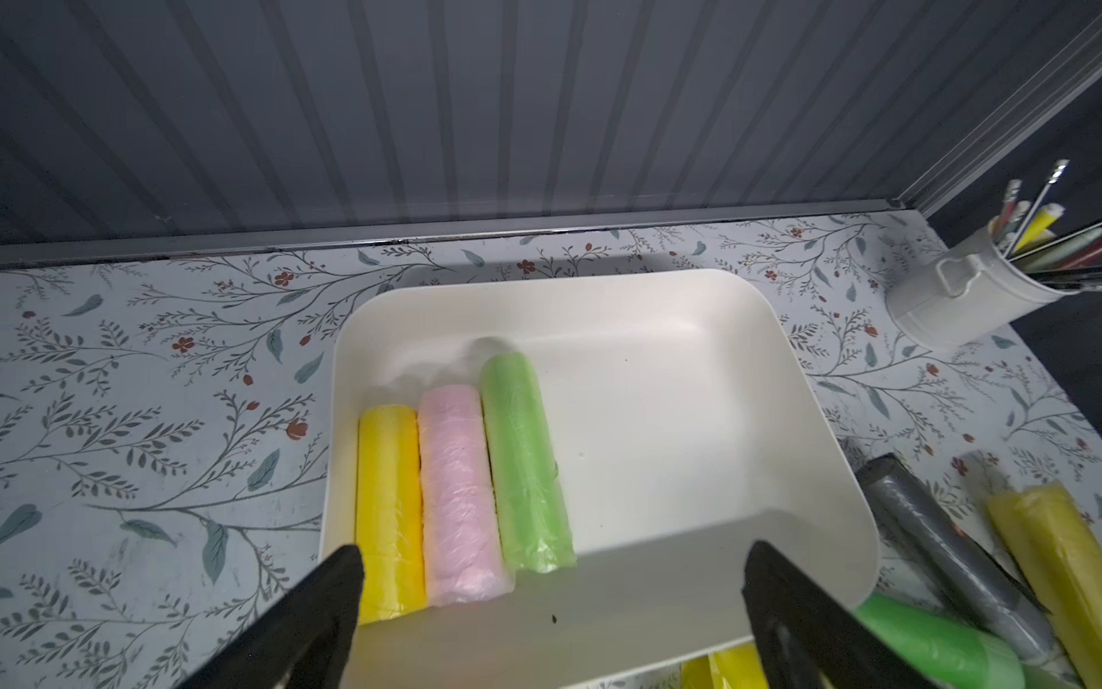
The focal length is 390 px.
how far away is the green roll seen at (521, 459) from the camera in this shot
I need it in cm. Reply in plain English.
The green roll seen at (521, 459) is at a depth of 27.8 centimeters.

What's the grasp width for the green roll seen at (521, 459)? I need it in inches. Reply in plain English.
The true width of the green roll seen at (521, 459) is 1.9 inches.

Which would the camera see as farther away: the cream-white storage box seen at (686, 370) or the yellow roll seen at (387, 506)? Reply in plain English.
Between the cream-white storage box seen at (686, 370) and the yellow roll seen at (387, 506), the object deeper in the scene is the cream-white storage box.

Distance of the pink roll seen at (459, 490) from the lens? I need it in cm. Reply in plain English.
The distance from the camera to the pink roll seen at (459, 490) is 26.4 centimeters.

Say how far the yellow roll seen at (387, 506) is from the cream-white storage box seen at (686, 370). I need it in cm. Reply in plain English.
The estimated distance from the cream-white storage box seen at (686, 370) to the yellow roll seen at (387, 506) is 28.9 centimeters.

